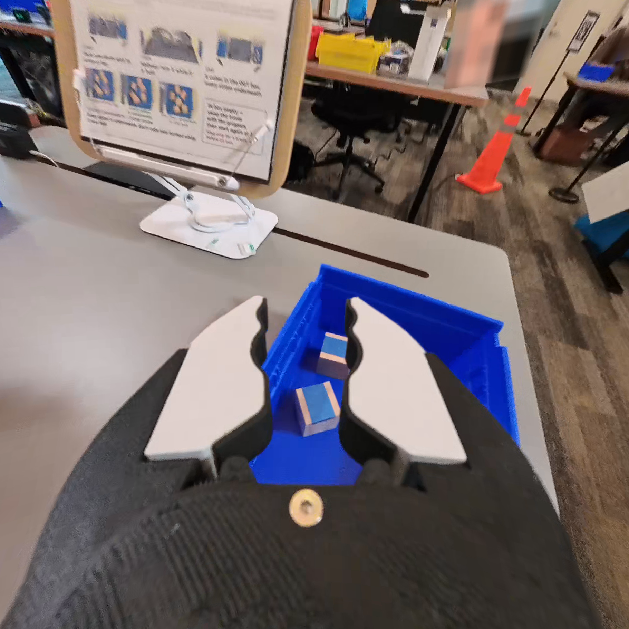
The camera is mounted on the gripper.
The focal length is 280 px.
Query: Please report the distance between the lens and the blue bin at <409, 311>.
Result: around 33.9 cm
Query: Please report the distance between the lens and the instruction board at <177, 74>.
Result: around 33.6 cm
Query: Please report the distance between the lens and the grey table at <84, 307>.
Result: around 38.0 cm
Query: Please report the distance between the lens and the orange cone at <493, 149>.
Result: around 232.9 cm
